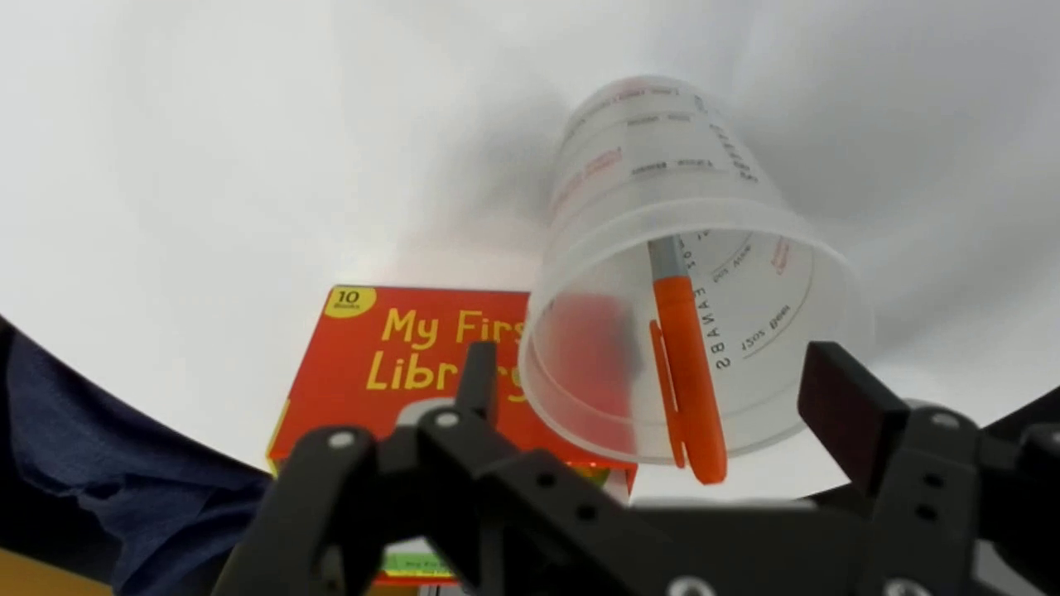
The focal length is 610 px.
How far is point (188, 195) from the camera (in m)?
0.260
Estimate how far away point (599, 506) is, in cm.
8.7
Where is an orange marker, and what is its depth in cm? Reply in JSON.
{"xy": [690, 404], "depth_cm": 18.4}
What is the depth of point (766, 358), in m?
0.198
